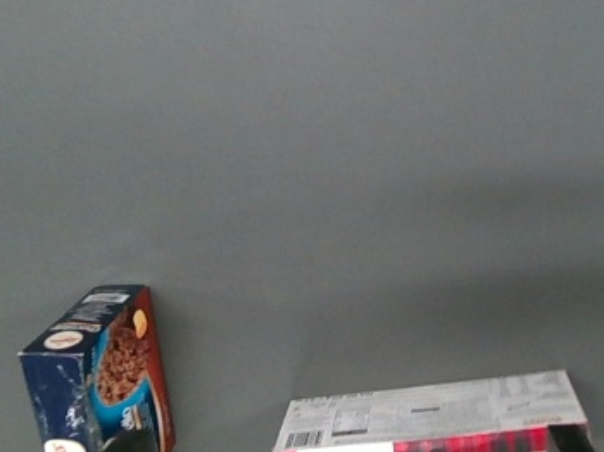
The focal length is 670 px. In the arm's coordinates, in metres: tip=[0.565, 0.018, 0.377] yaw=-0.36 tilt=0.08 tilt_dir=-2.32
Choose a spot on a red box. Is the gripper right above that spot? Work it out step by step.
Red box: at (425, 435)
Spot straight below the gripper: (390, 169)
Error right in the picture ≈ 0.026 m
Error up in the picture ≈ -0.188 m
Picture right, in the arm's axes = (cos(yaw), sin(yaw)) = (cos(-0.36), sin(-0.36)) = (0.936, -0.352)
Picture up, in the arm's axes = (-sin(yaw), cos(yaw)) = (0.352, 0.936)
Move = error right · picture right + error up · picture up = 0.026 · (0.936, -0.352) + (-0.188) · (0.352, 0.936) = (-0.042, -0.185) m
New position = tip + move = (0.565, 0.018) + (-0.042, -0.185) = (0.523, -0.167) m
Distance to move = √((-0.042)² + (-0.185)²) = 0.190 m
Lined up (within 0.02 m)? 0.190 ≥ 0.02, so no
